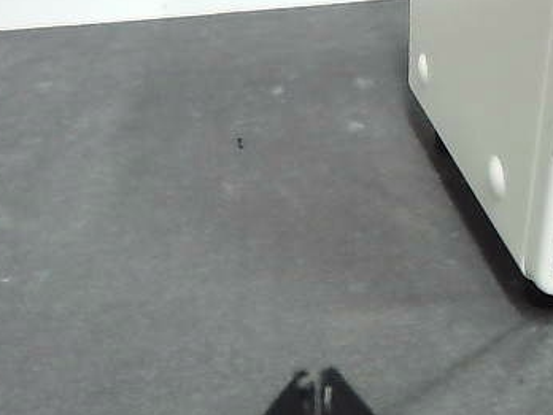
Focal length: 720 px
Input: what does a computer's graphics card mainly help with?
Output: rendering images and video
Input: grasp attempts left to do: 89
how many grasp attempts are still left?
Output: there are 89 grasp attempts left.
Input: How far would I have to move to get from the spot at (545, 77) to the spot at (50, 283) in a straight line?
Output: Taking depth into account, the spot at (545, 77) and the spot at (50, 283) are 24.2 cm apart.
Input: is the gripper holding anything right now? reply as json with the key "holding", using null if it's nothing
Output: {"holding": null}
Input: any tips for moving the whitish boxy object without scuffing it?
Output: grip it gently by its sides and lift it rather than dragging it.
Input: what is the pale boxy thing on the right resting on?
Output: it's resting on a dark grey surface.
